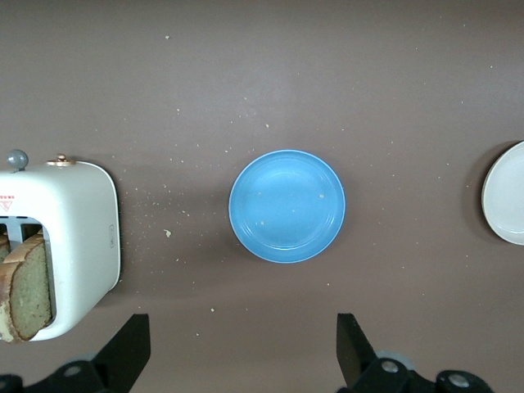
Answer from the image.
1. In a left-right flipped copy of this image, is the gripper to the right or left of the toaster?
Left
2. If the gripper needs to retreat from the toaster, does it go right or left from the camera's viewpoint?
Right
